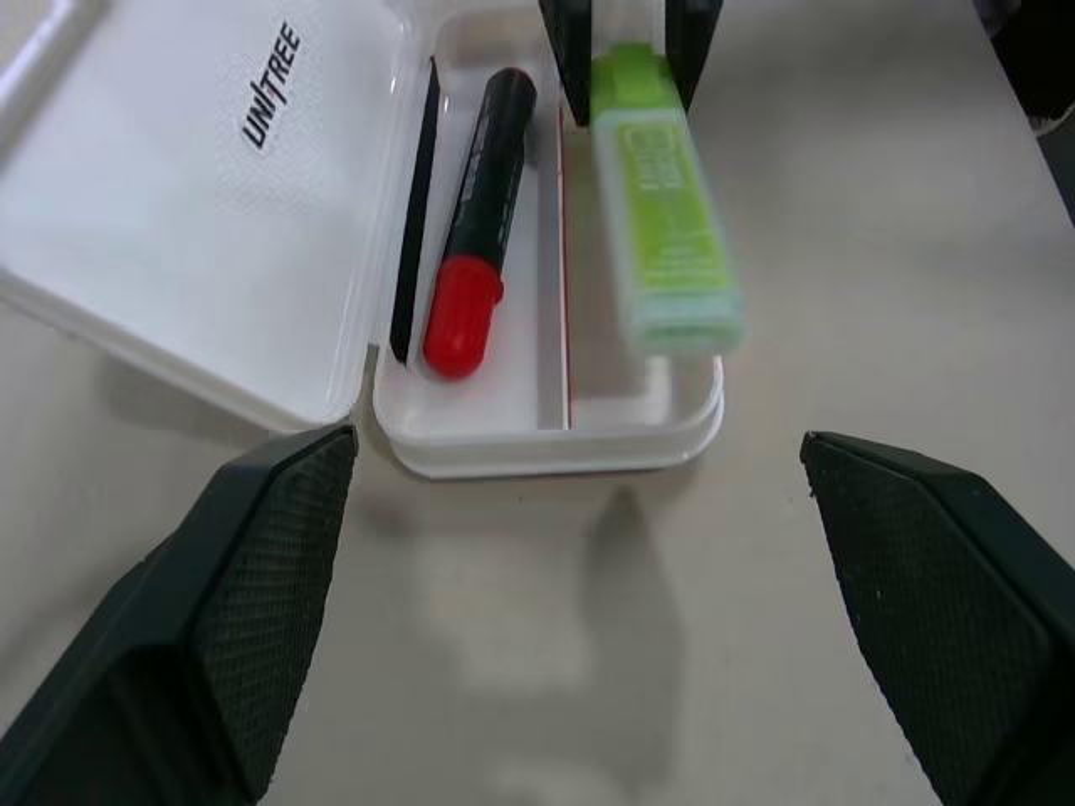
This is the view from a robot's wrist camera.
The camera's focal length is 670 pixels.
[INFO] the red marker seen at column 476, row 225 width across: 1.6 cm
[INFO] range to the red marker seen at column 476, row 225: 18.8 cm
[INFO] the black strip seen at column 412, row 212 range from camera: 20.2 cm
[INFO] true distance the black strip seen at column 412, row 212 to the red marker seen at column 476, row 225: 2.6 cm
